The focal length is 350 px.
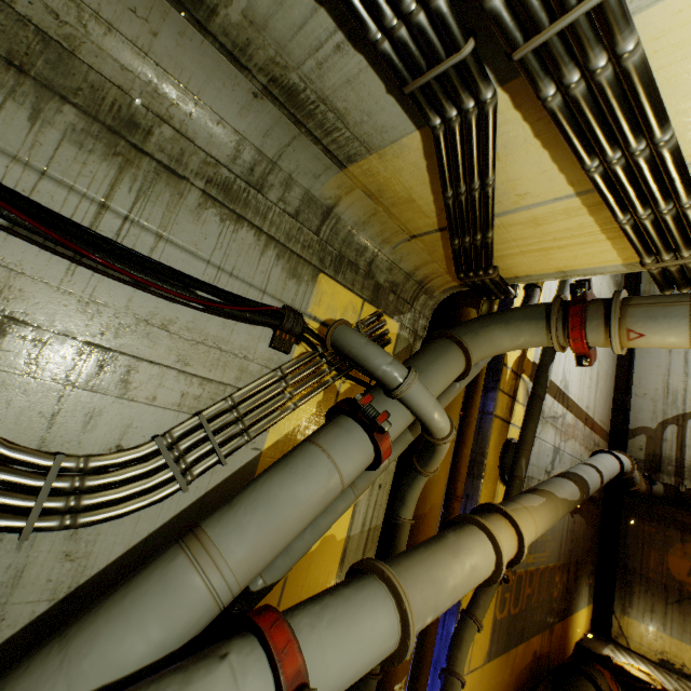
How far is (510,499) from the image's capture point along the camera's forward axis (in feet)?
14.1

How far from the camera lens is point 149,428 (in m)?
2.36

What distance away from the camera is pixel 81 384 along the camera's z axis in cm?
210

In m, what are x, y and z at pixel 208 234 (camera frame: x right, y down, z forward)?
(-1.03, -0.83, 2.61)

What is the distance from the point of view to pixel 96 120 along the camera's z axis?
2.13 metres

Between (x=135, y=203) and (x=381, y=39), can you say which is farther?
(x=135, y=203)

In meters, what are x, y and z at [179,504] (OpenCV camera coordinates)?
(-1.20, 1.15, 2.50)

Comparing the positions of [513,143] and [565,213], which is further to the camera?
[565,213]

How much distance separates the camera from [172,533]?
2469mm

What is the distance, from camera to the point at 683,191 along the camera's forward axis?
211cm

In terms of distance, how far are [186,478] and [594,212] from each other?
3616 millimetres

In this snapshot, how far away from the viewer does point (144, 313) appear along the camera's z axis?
2.32 metres

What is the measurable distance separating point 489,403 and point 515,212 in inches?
158

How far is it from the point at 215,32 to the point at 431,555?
158 inches

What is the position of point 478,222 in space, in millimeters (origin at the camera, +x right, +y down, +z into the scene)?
(1139, -1047, 2951)

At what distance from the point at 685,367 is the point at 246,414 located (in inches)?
597

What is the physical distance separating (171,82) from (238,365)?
79.2 inches

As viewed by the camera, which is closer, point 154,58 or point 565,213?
point 154,58

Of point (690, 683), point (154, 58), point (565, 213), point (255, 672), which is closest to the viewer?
point (255, 672)

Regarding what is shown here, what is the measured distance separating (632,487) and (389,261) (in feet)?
33.2

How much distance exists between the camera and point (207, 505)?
2.64 meters

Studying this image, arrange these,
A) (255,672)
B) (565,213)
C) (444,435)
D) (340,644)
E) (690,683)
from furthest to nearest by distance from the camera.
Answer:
(690,683), (444,435), (565,213), (340,644), (255,672)

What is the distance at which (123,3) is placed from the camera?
2031 mm
